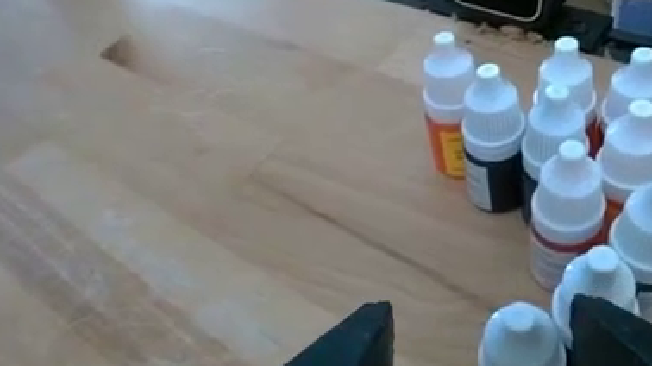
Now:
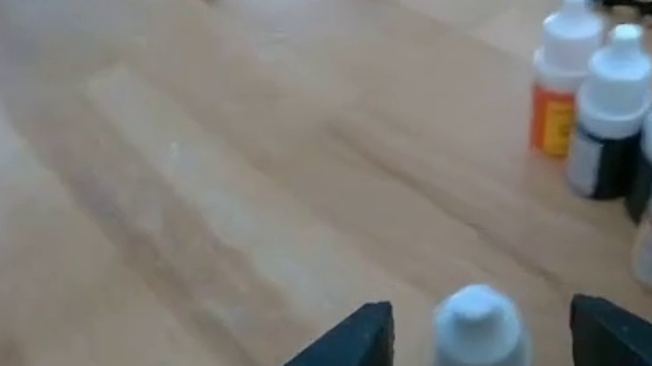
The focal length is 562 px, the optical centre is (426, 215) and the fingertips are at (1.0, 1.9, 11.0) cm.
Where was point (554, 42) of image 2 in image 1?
[434, 81]
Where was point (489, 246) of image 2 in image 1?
[408, 269]
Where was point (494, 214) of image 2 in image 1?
[408, 239]
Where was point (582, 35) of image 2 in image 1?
[455, 73]
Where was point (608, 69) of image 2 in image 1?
[477, 105]
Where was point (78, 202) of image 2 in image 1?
[22, 283]
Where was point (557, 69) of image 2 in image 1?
[441, 105]
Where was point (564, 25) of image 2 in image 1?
[440, 65]
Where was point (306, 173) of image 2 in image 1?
[236, 223]
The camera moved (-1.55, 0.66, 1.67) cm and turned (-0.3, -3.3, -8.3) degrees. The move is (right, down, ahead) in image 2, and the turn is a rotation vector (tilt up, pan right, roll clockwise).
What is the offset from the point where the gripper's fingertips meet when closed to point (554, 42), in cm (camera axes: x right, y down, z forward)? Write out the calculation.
Same point in image 1: (434, 81)
Lens distortion: small
Corrected for the turn = (434, 81) rotated by (0.3, 3.3, 8.3) degrees = (486, 82)
Parallax in x = 486 - 554 = -68 px
Pixels from centre = 486 - 426 = 60 px
Depth = (focal length * move right - pixels from centre * move ahead) / parallax = (562 * (-1.55) - 60 * 1.67) / (-68) = (-871.1 - 100.2) / (-68) = -971.3 / (-68) = 14.3 cm
Right of the camera = (x - centre x) * depth / focal length = (554 - 426) * 14.3 / 562 = 3.3 cm
Down from the camera = (y - centre y) * depth / focal length = (42 - 215) * 14.3 / 562 = -4.4 cm
Offset = (right, down, depth) - fingertips = (3.3, -4.4, 14.3) - (1.0, 1.9, 11.0) = (2.3, -6.3, 3.3) cm
Between the fingers? no
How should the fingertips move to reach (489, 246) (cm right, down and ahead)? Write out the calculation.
Same point in image 1: (408, 269)
Lens distortion: small
Corrected for the turn = (408, 269) rotated by (0.3, 3.3, 8.3) degrees = (433, 265)
Parallax in x = 433 - 489 = -56 px
Pixels from centre = 433 - 426 = 7 px
Depth = (focal length * move right - pixels from centre * move ahead) / parallax = (562 * (-1.55) - 7 * 1.67) / (-56) = (-871.1 - 11.69) / (-56) = -882.79 / (-56) = 15.8 cm
Right of the camera = (x - centre x) * depth / focal length = (489 - 426) * 15.8 / 562 = 1.8 cm
Down from the camera = (y - centre y) * depth / focal length = (246 - 215) * 15.8 / 562 = 0.9 cm
Offset = (right, down, depth) - fingertips = (1.8, 0.9, 15.8) - (1.0, 1.9, 11.0) = (0.8, -1.0, 4.8) cm
Between the fingers? no
